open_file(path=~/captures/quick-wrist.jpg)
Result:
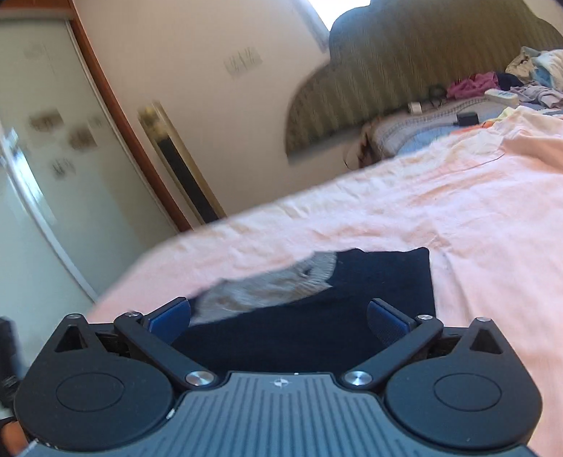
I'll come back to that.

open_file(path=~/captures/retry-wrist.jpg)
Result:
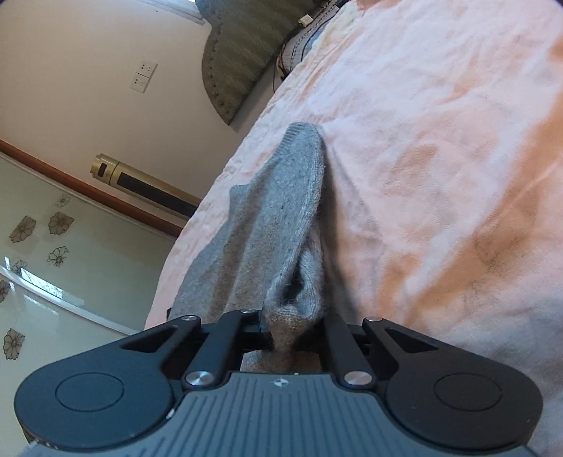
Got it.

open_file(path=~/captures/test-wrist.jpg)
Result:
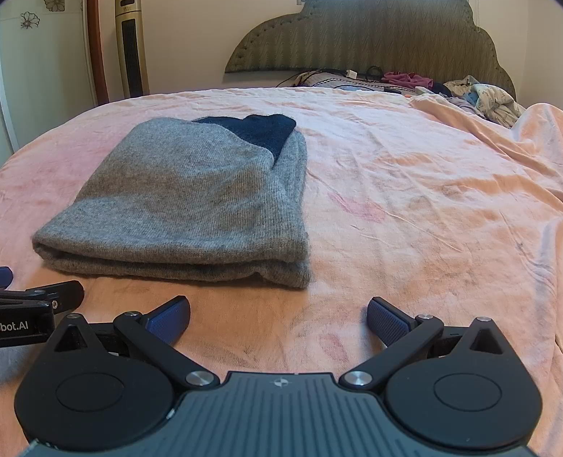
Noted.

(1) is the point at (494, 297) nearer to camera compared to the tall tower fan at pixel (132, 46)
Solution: yep
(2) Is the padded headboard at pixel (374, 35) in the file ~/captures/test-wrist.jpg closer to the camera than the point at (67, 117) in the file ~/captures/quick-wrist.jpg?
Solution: nope
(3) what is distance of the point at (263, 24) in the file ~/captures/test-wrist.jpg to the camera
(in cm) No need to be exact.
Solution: 107 centimeters
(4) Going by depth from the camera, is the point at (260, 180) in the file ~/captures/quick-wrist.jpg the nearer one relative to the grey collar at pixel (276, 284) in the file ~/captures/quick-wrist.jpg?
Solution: nope
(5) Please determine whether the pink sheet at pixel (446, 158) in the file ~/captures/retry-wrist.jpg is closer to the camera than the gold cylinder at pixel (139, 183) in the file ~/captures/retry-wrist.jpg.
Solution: yep
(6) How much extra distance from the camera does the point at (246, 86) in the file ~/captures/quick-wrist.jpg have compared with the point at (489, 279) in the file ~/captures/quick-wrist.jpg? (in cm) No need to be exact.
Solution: 99 centimeters
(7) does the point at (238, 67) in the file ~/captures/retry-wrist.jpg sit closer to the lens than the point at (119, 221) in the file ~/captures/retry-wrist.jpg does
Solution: yep
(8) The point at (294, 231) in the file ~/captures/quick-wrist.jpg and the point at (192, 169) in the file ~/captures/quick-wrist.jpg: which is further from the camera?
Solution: the point at (192, 169) in the file ~/captures/quick-wrist.jpg
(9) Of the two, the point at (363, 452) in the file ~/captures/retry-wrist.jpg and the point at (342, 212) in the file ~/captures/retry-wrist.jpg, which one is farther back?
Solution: the point at (342, 212) in the file ~/captures/retry-wrist.jpg
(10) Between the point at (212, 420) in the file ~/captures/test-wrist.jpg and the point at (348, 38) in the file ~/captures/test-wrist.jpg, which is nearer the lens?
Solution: the point at (212, 420) in the file ~/captures/test-wrist.jpg
